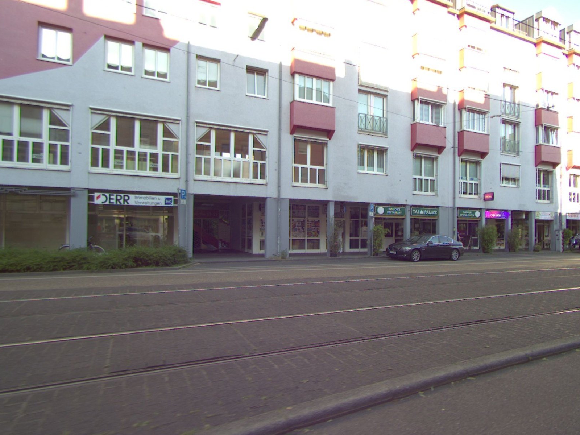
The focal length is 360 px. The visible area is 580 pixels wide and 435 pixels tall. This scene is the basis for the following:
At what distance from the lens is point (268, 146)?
733 inches

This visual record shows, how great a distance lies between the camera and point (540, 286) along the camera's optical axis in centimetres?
865

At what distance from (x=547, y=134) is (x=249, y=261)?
2656 centimetres

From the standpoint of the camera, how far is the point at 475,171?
25341 mm

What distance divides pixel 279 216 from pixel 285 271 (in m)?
6.01

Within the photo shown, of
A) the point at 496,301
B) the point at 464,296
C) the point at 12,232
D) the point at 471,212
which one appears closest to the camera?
the point at 496,301

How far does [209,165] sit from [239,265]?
5.05 m

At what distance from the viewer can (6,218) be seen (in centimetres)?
1729

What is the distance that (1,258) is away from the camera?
505 inches

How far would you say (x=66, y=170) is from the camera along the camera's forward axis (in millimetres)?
14958

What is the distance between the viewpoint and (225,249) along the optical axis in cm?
2584

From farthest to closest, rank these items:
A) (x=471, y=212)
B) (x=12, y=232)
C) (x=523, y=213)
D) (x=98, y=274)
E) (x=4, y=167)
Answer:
(x=523, y=213) → (x=471, y=212) → (x=12, y=232) → (x=4, y=167) → (x=98, y=274)

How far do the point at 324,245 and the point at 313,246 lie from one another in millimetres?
805

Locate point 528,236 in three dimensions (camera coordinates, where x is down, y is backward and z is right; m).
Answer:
(1.44, -27.53, 18.65)

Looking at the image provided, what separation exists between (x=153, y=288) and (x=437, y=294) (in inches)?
257

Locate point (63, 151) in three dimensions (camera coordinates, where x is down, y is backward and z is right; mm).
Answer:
(-2670, -15299, -9563)

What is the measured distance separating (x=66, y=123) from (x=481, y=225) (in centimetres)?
2499

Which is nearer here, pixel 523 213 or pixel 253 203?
pixel 253 203

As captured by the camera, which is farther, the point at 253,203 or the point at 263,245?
the point at 253,203

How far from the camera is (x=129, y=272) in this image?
13480 millimetres

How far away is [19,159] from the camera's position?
14.4 metres

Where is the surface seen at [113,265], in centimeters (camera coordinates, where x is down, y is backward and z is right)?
(172, -1346, -660)

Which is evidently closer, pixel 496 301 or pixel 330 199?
pixel 496 301
